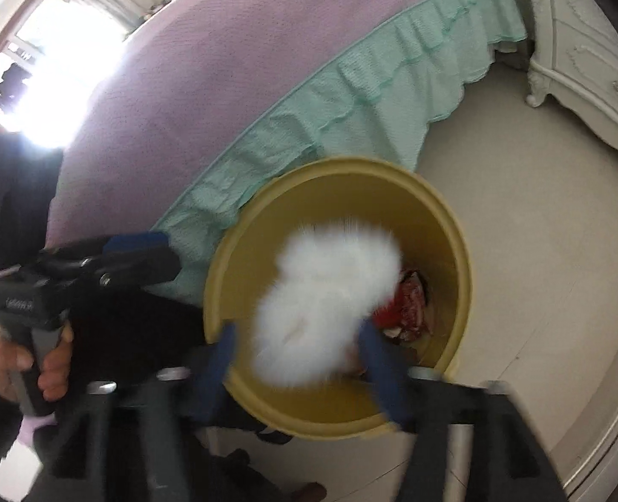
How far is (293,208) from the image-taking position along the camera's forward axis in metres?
0.326

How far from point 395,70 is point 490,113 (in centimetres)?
41.3

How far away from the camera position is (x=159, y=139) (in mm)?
184

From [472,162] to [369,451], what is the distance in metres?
0.617

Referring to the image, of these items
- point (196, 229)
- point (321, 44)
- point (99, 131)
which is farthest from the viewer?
point (196, 229)

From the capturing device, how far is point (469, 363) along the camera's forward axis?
0.352 meters

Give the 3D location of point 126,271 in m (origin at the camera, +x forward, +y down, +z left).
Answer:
(0.095, 0.009, 0.081)

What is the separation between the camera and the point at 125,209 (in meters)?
0.202

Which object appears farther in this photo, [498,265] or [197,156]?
[498,265]

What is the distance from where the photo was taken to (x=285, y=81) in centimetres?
21.8

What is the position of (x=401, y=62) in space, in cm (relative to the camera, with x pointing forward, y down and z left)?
(27.0, -25.6, -12.9)

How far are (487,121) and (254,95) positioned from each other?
1.916ft

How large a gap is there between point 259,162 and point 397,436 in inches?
18.93

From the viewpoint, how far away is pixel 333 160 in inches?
10.94

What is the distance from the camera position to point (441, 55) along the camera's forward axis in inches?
11.06

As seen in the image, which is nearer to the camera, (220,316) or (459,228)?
(459,228)

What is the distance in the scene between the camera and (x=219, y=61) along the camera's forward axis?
16.9 cm

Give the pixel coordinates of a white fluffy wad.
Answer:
[323, 303]
